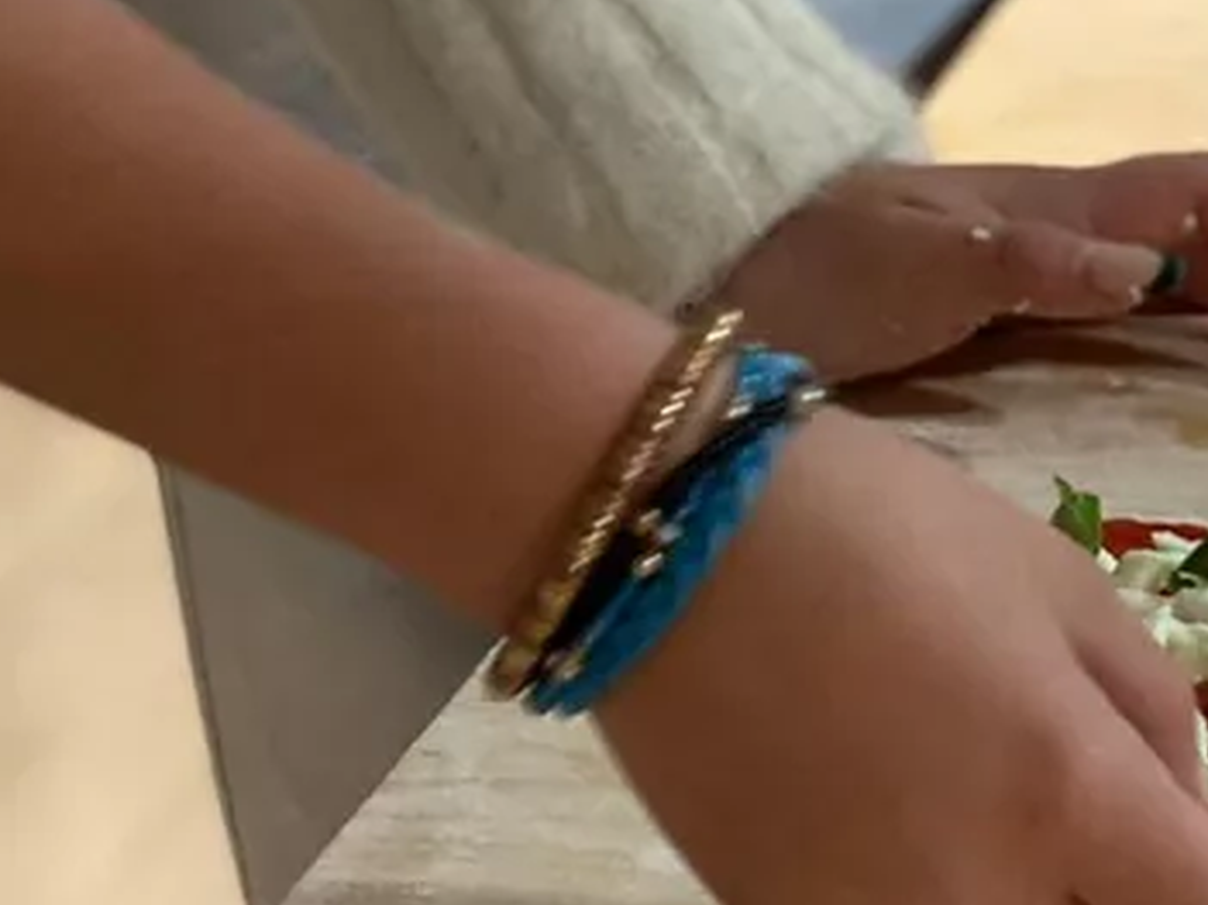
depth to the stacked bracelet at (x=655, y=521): 708 mm.
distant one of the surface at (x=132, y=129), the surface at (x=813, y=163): The surface at (x=813, y=163).
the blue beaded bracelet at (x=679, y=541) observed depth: 710 mm.
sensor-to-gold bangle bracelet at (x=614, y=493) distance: 711 mm.
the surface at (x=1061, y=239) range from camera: 1080 mm.
